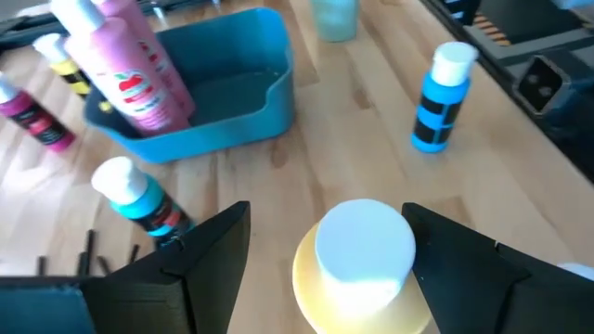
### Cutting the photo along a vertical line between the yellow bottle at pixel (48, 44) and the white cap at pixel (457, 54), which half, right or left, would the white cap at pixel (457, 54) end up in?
right

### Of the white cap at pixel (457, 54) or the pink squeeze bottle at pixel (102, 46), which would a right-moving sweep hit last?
the white cap

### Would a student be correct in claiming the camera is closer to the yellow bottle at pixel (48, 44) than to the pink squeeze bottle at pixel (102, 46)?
no

